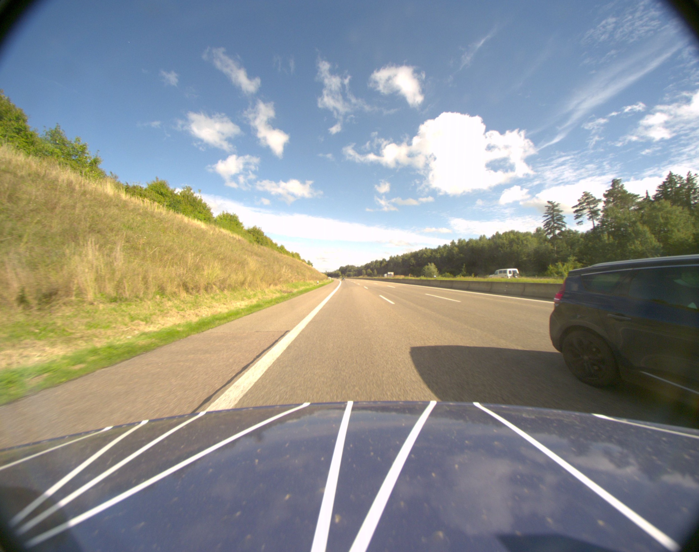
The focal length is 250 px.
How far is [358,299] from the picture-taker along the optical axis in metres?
17.4

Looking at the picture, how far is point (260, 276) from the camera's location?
24.8 metres

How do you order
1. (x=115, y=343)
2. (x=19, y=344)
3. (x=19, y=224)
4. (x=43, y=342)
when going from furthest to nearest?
1. (x=19, y=224)
2. (x=115, y=343)
3. (x=43, y=342)
4. (x=19, y=344)

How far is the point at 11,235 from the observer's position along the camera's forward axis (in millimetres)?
8457

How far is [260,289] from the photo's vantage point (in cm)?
2255

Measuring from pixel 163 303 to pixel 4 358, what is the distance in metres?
5.67

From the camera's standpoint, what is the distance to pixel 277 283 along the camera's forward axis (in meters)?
27.2

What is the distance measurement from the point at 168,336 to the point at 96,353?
1466 millimetres

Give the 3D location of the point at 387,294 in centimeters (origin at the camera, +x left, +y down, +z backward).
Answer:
(-302, 131, -2000)

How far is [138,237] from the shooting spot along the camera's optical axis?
15790 mm

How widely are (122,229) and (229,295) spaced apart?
7.68m

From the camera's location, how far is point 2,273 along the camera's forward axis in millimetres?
6352

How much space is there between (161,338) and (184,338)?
53 centimetres

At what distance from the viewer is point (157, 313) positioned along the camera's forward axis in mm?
9806

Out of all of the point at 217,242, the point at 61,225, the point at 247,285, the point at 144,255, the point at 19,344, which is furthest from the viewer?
the point at 217,242

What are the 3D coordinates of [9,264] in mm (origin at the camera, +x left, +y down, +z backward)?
(8738, -367, -6288)

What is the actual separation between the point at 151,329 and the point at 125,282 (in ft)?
8.57

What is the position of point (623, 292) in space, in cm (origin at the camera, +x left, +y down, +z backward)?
(-393, 19, -354)

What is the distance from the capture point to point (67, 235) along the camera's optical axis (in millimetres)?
10427

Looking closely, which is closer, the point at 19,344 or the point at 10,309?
the point at 19,344

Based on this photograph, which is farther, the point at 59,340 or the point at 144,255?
the point at 144,255

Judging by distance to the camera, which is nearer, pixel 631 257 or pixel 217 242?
pixel 217 242

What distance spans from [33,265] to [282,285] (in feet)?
75.0
